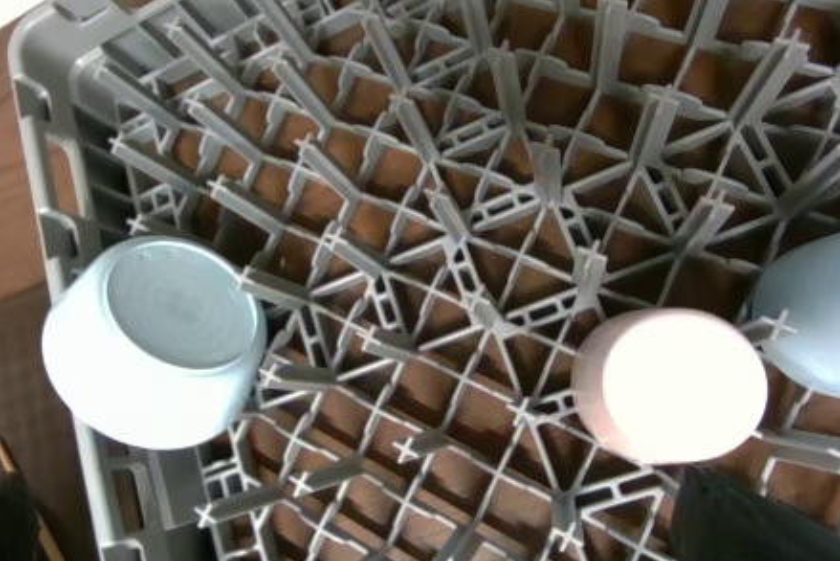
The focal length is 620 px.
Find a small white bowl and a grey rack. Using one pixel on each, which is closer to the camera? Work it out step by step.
Small white bowl: pixel (155, 330), depth ~ 30.0 cm
Grey rack: pixel (494, 148), depth ~ 37.3 cm
Compare the depths: 30.0 < 37.3
Closer: small white bowl
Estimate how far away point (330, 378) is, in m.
0.37
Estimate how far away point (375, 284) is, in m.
0.38
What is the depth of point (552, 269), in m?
0.34
